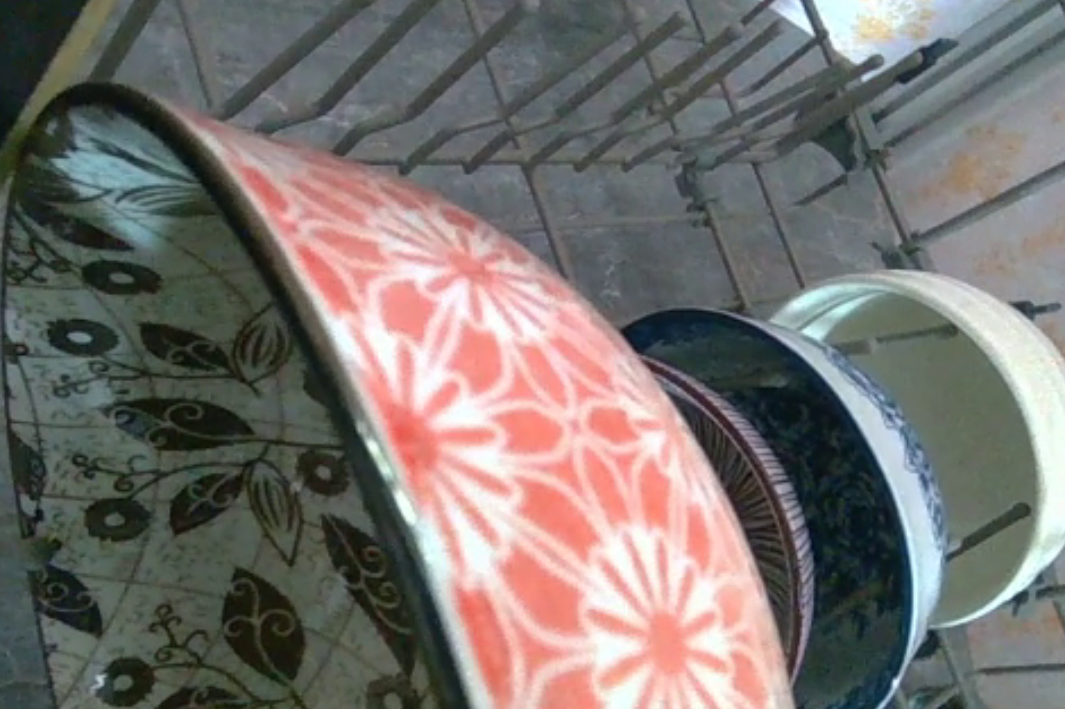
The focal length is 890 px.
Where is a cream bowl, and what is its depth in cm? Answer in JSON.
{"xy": [966, 431], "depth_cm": 29.2}
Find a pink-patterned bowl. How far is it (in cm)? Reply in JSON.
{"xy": [547, 542], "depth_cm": 5.8}
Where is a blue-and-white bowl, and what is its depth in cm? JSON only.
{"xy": [864, 522], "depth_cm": 21.6}
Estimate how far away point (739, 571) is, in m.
0.07
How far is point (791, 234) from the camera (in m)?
0.46
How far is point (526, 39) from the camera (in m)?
0.39
